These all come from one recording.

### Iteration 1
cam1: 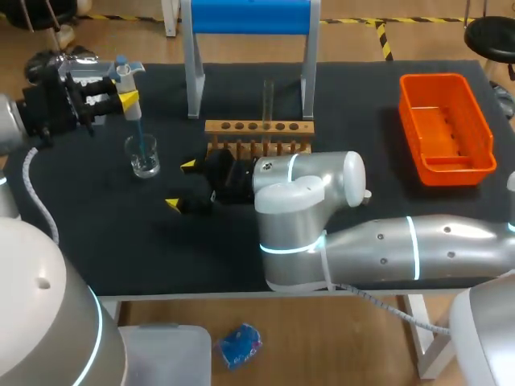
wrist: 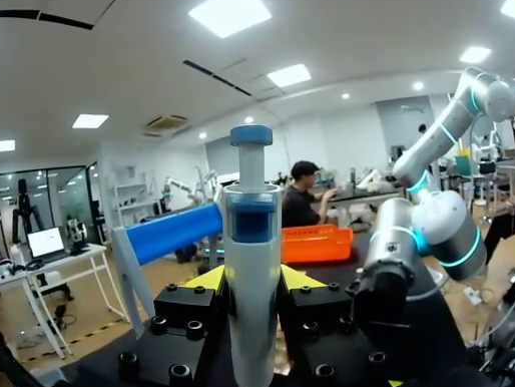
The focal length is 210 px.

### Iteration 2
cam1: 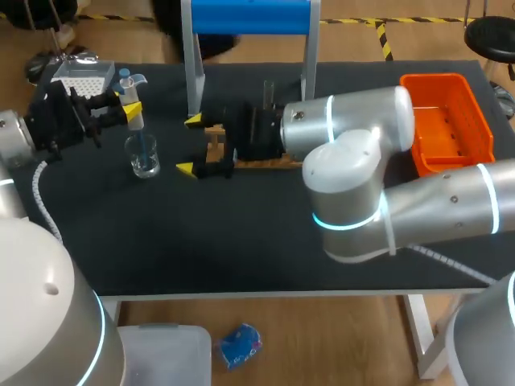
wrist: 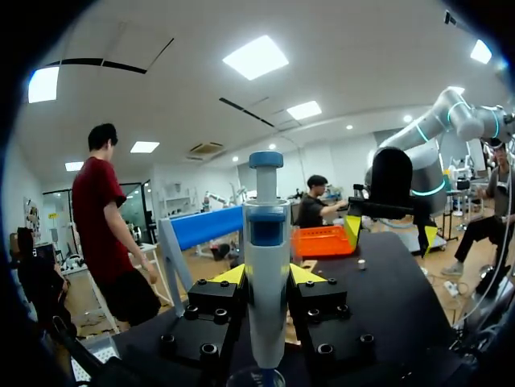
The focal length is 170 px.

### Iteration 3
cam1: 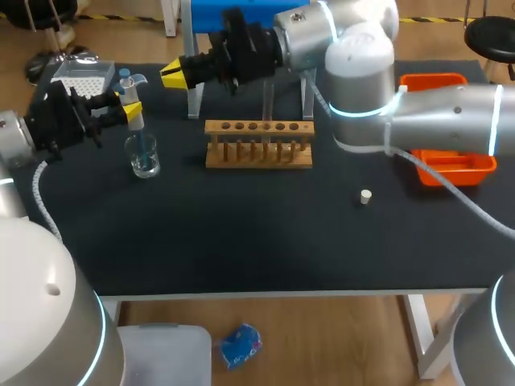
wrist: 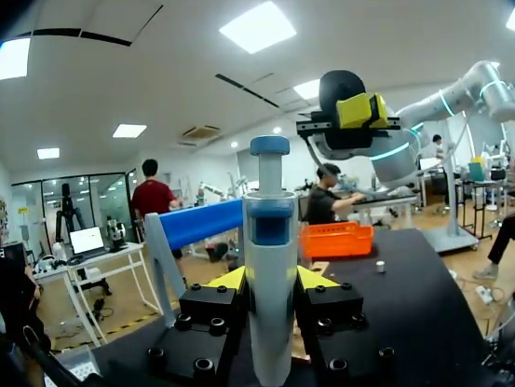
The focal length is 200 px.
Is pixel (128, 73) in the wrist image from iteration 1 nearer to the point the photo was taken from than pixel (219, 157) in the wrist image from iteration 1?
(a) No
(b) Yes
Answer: b
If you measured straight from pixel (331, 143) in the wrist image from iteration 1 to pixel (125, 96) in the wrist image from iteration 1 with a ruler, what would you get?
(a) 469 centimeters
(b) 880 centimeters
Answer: a
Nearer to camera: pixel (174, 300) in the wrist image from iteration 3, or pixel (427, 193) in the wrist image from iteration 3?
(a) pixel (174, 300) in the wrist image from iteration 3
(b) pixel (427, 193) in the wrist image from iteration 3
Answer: a
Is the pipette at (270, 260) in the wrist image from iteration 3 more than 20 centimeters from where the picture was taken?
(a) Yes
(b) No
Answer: b
